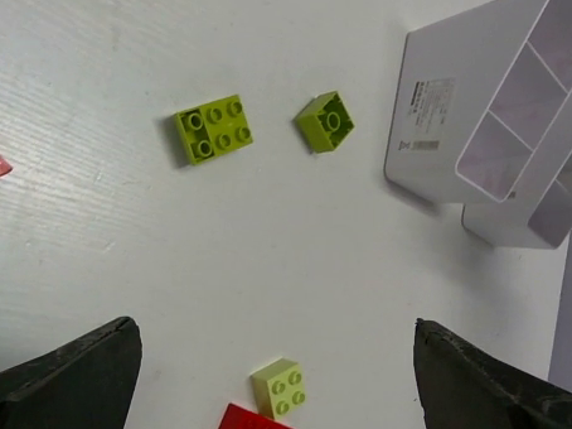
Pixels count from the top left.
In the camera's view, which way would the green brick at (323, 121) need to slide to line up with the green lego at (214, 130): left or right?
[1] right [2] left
2
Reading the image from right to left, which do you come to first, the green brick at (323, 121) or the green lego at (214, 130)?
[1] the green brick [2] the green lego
1
